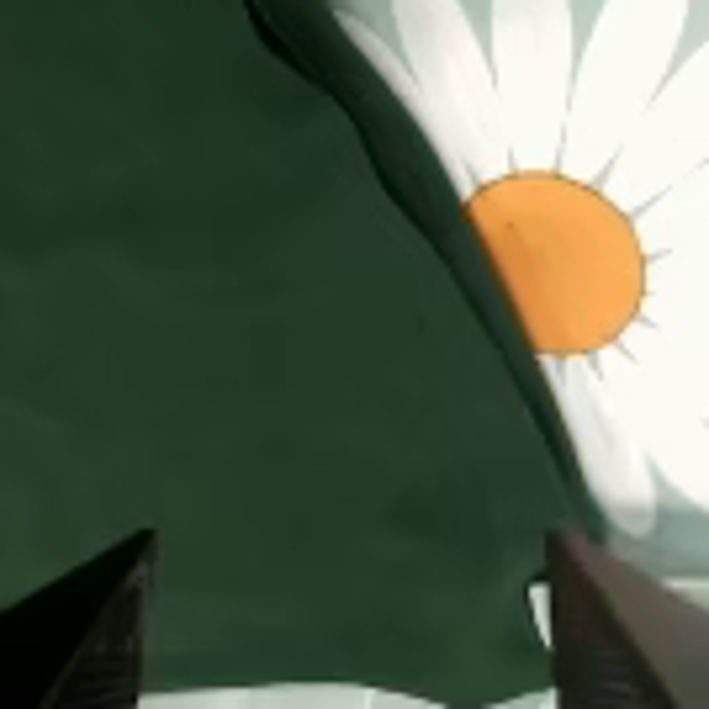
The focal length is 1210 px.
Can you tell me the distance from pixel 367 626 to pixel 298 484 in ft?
0.129

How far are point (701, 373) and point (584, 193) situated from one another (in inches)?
1.65

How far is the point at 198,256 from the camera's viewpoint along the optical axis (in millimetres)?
266

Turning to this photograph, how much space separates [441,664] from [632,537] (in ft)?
0.183

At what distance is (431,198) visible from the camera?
0.235 m

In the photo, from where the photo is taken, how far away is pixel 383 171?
23.5 cm

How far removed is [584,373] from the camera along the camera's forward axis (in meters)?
0.243

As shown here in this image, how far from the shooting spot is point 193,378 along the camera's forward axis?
11.20 inches

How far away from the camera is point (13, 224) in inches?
11.16

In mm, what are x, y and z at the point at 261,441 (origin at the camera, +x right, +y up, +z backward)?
(-22, -21, -285)

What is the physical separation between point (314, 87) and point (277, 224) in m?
0.033

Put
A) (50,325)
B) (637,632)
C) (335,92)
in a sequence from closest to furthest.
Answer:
1. (637,632)
2. (335,92)
3. (50,325)

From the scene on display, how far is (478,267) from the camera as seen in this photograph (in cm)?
23.9

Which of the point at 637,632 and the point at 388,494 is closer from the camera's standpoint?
the point at 637,632

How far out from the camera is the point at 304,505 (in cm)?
28.8

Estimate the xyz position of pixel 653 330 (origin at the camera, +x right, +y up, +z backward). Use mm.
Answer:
(57, 5, -232)

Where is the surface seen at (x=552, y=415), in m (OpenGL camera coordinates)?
(0.041, -0.012, -0.249)

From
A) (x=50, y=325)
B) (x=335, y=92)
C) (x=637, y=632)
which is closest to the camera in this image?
(x=637, y=632)

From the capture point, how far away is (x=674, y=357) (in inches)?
9.17

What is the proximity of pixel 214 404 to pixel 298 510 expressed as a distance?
1.27 inches

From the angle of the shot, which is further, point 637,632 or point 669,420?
point 669,420

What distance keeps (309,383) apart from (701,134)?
0.338 ft
